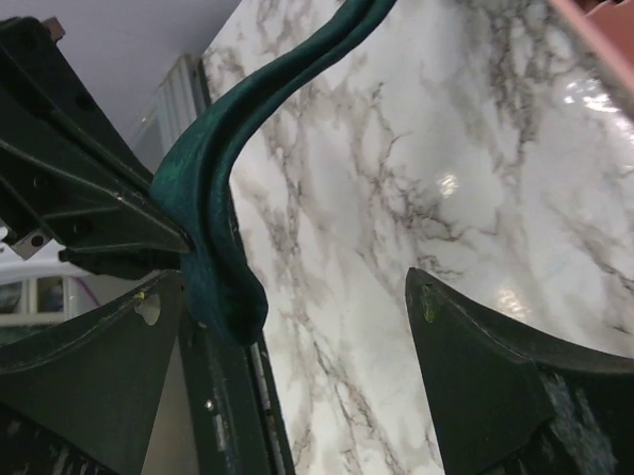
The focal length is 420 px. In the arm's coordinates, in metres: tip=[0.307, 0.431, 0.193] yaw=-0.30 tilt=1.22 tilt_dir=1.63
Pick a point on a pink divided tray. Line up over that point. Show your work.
Pink divided tray: pixel (613, 28)
Where the gripper would land: (487, 288)
Error right in the image ≈ 0.094 m
Error up in the image ≈ 0.106 m
Image right, in the arm's axes = (cos(yaw), sin(yaw)) = (cos(-0.30), sin(-0.30)) = (0.955, -0.296)
Image up, in the arm's axes = (-sin(yaw), cos(yaw)) = (0.296, 0.955)
Move = error right * image right + error up * image up = 0.094 * (0.955, -0.296) + 0.106 * (0.296, 0.955) = (0.121, 0.073) m
Goal = tip + move = (0.307, 0.431) + (0.121, 0.073) = (0.428, 0.504) m
Distance to move = sqrt(0.121^2 + 0.073^2) = 0.141 m
Lined up already (within 0.02 m)? 0.141 >= 0.02, so no
